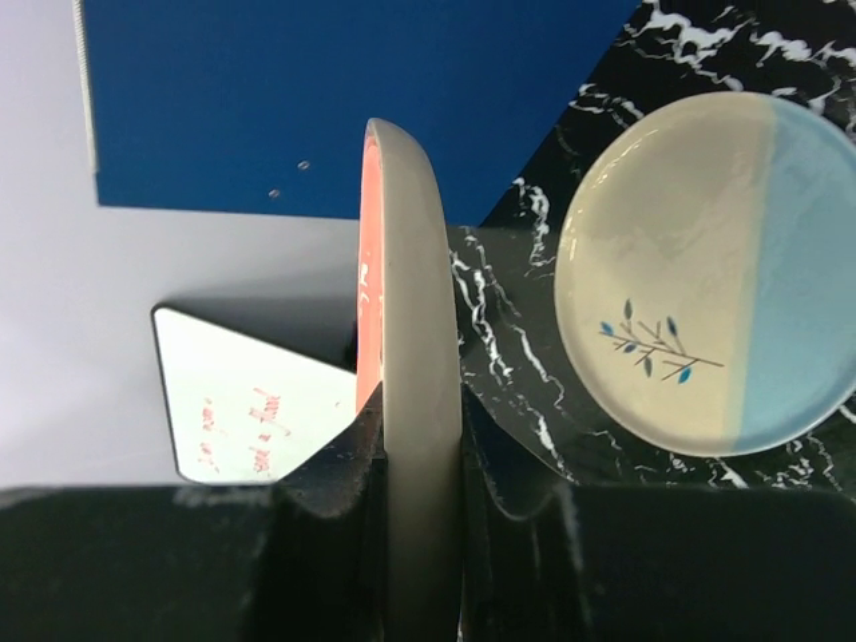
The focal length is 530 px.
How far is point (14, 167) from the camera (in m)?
0.452
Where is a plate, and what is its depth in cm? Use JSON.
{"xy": [705, 261], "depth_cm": 29.7}
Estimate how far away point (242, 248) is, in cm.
60.7
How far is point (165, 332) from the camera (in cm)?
63.7
